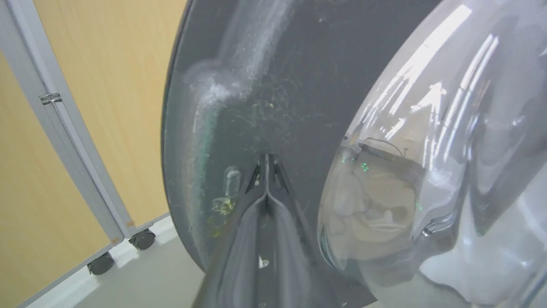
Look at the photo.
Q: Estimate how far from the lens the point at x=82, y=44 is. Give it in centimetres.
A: Approximately 44.7 centimetres.
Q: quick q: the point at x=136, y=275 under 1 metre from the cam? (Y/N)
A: Y.
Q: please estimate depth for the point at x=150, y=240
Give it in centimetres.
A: Depth: 68.7 centimetres.
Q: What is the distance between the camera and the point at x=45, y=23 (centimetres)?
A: Close to 38.8 centimetres.
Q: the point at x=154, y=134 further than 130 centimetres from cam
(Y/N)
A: N.
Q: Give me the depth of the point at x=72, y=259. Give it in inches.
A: Somewhere near 21.0 inches.
